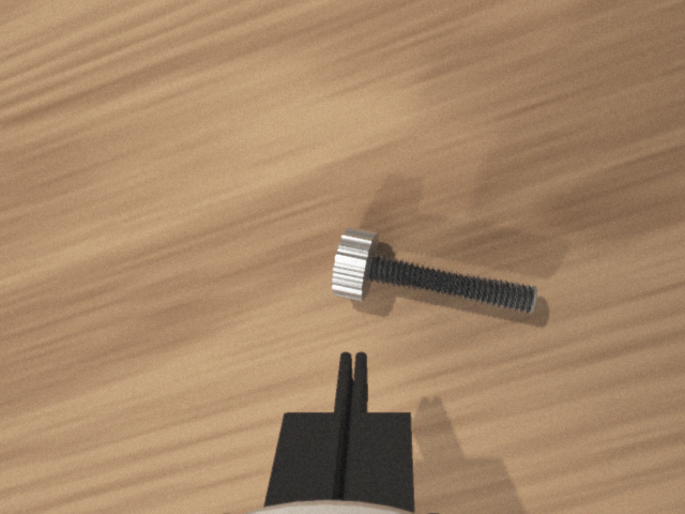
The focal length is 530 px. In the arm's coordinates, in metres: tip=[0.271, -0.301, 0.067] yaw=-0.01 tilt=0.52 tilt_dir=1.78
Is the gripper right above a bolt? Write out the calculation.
Bolt: pixel (368, 267)
Going straight down, the gripper lands at: (380, 335)
Offset right in the image ≈ -0.001 m
Offset up in the image ≈ 0.026 m
Image right, in the arm's axes = (cos(yaw), sin(yaw)) = (cos(-0.01), sin(-0.01)) = (1.000, -0.010)
Image up, in the arm's axes = (-sin(yaw), cos(yaw)) = (0.010, 1.000)
Move = offset right · image right + offset up · image up = -0.001 · (1.000, -0.010) + 0.026 · (0.010, 1.000) = (-0.001, 0.026) m
Goal = tip + move = (0.271, -0.301) + (-0.001, 0.026) = (0.270, -0.275) m
Distance to move = √((-0.001)² + 0.026²) = 0.026 m
Lined up (within 0.02 m)? 0.026 ≥ 0.02, so no
